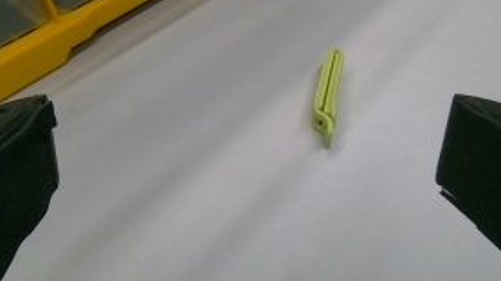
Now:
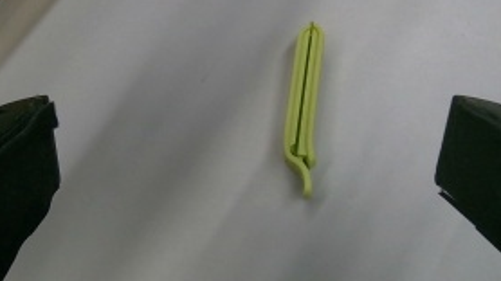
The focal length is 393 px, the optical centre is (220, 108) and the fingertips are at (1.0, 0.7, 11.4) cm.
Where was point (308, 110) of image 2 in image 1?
[332, 92]
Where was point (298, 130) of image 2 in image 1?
[324, 98]
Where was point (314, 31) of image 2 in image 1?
[337, 53]
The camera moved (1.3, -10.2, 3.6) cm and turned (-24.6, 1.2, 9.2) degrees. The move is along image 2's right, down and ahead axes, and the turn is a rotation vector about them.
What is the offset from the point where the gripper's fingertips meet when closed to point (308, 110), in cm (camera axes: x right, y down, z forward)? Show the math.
Match in image 1: (332, 92)
Lens distortion: small
Corrected for the turn = (332, 92) rotated by (24.6, -1.2, -9.2) degrees = (318, -111)
Disparity in y = -111 - 110 = -221 px
Pixels from centre = -111 - 108 = -219 px
Depth = (focal length * move down - pixels from centre * move ahead) / disparity = (393 * (-10.2) - (-219) * 3.6) / (-221) = (-4008.6 - (-788.4)) / (-221) = -3220.2 / (-221) = 14.6 cm
Right of the camera = (x - centre x) * depth / focal length = (308 - 220) * 14.6 / 393 = 3.3 cm
Down from the camera = (y - centre y) * depth / focal length = (110 - 108) * 14.6 / 393 = 0.1 cm
From the fingertips = (right, down, depth) - fingertips = (3.3, 0.1, 14.6) - (1.0, 0.7, 11.4) = (2.3, -0.6, 3.2) cm
Between the fingers? no
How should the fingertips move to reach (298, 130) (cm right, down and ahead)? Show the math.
Match in image 1: (324, 98)
Lens distortion: small
Corrected for the turn = (324, 98) rotated by (24.6, -1.2, -9.2) degrees = (309, -102)
Disparity in y = -102 - 130 = -232 px
Pixels from centre = -102 - 108 = -210 px
Depth = (focal length * move down - pixels from centre * move ahead) / disparity = (393 * (-10.2) - (-210) * 3.6) / (-232) = (-4008.6 - (-756)) / (-232) = -3252.6 / (-232) = 14.0 cm
Right of the camera = (x - centre x) * depth / focal length = (298 - 220) * 14.0 / 393 = 2.8 cm
Down from the camera = (y - centre y) * depth / focal length = (130 - 108) * 14.0 / 393 = 0.8 cm
From the fingertips = (right, down, depth) - fingertips = (2.8, 0.8, 14.0) - (1.0, 0.7, 11.4) = (1.8, 0.1, 2.6) cm
Between the fingers? no
